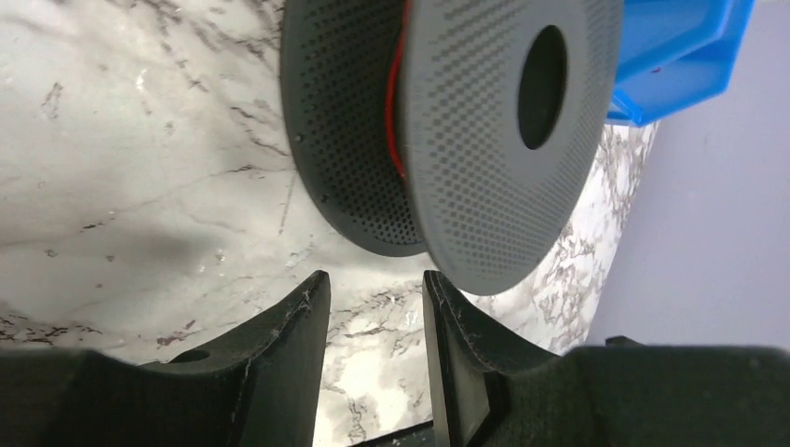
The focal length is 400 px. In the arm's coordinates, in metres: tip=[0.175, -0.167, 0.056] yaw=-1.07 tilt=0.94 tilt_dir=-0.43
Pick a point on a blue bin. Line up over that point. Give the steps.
Blue bin: at (681, 33)
Going straight down, the gripper lands at: (294, 241)
Offset right in the picture: about 0.214 m
Offset up in the picture: about 0.095 m
Picture right, in the arm's axes = (cos(yaw), sin(yaw)) = (cos(-1.07), sin(-1.07)) = (0.480, -0.877)
Picture up, in the arm's axes = (-sin(yaw), cos(yaw)) = (0.877, 0.480)
Move = offset right * picture right + offset up * picture up = 0.214 * (0.480, -0.877) + 0.095 * (0.877, 0.480) = (0.186, -0.142) m
New position = tip + move = (0.175, -0.167) + (0.186, -0.142) = (0.361, -0.309) m
Length of the move = sqrt(0.186^2 + (-0.142)^2) = 0.234 m
Lined up to begin with (within 0.02 m)? 0.234 >= 0.02, so no
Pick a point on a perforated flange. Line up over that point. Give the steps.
Perforated flange: at (503, 126)
Going straight down, the gripper lands at: (294, 241)
Offset right in the picture: about 0.057 m
Offset up in the picture: about 0.052 m
Picture right, in the arm's axes = (cos(yaw), sin(yaw)) = (cos(-1.07), sin(-1.07)) = (0.480, -0.877)
Picture up, in the arm's axes = (-sin(yaw), cos(yaw)) = (0.877, 0.480)
Move = offset right * picture right + offset up * picture up = 0.057 * (0.480, -0.877) + 0.052 * (0.877, 0.480) = (0.073, -0.025) m
New position = tip + move = (0.175, -0.167) + (0.073, -0.025) = (0.248, -0.192) m
Length of the move = sqrt(0.073^2 + (-0.025)^2) = 0.077 m
Lined up to begin with (within 0.02 m)? 0.077 >= 0.02, so no
